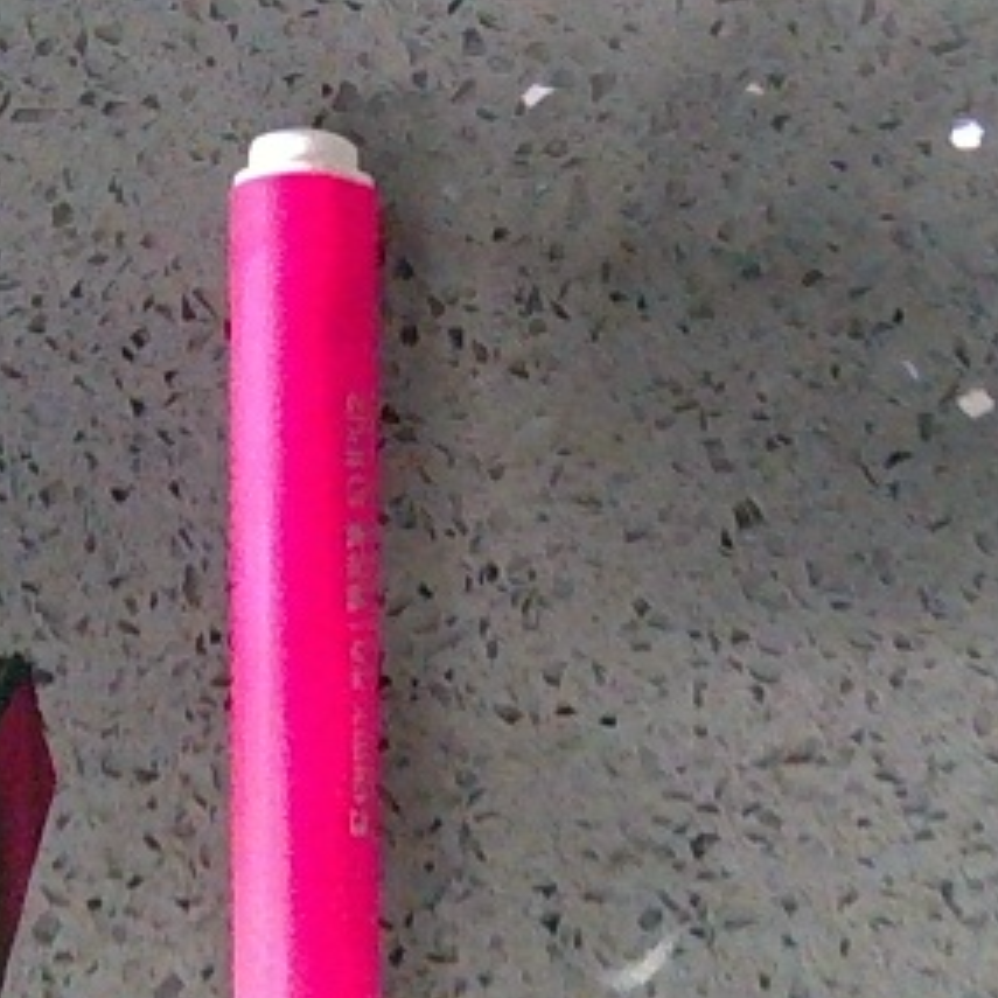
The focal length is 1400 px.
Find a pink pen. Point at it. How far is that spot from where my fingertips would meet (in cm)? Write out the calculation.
Where the fingertips would meet: pixel (587, 704), depth ≈ 10.0 cm
Pink pen: pixel (302, 208), depth ≈ 14.0 cm
Ahead = object depth - fingertip depth = 14.0 - 10.0 = 4.0 cm
Right of the fingertips ≈ -2.5 cm
Down from the fingertips ≈ -4.1 cm
Straight-line distance = sqrt(ahead^2 + right^2 + down^2) = sqrt(4.0^2 + (-2.5)^2 + (-4.1)^2) = 6.2 cm
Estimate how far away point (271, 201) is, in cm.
14.1
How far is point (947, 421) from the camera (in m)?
0.150
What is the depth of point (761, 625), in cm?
15.0
